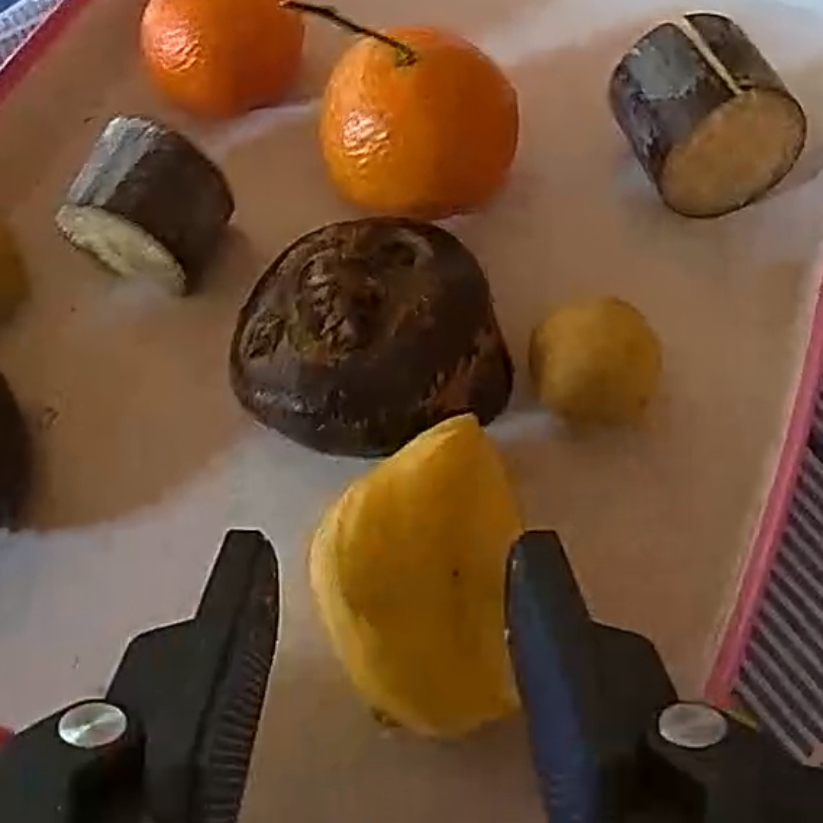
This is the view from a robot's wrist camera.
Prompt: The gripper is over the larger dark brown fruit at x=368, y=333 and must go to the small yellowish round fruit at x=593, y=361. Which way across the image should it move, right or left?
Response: right

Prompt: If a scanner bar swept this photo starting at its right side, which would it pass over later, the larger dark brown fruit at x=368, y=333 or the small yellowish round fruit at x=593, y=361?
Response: the larger dark brown fruit

